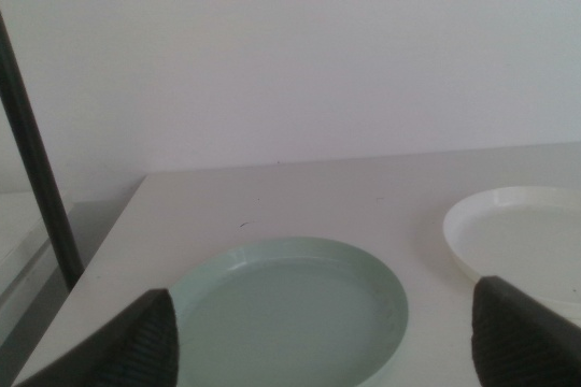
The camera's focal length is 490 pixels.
[request] State the lateral offset of the white bowl near (555, 247) with respect to the gripper tips.
a: right: 21.4cm b: left: 21.4cm
[reply] a
[request] How far do I need to slide sideways to line up with the mint bowl near (291, 312)?
a: right: 2.2cm b: left: 2.2cm
[reply] b
[request] How far does the hand need to go straight ahead to be even with the dark upright pole near (28, 145)?
a: 18.0cm b: 70.1cm c: 44.5cm d: 28.3cm
[reply] d
[request] Based on this wrist cam shot, is the dark upright pole near (28, 145) left of where the TCP is now?
a: Yes b: No
[reply] a
[request] Forward gap along the approach axis between gripper tips and the white bowl near (555, 247)?
a: 15.0cm b: 28.8cm
[reply] b
[request] Robot self-check: advance 43cm in gripper direction; still short of the mint bowl near (291, 312)?
a: Yes b: No
[reply] b
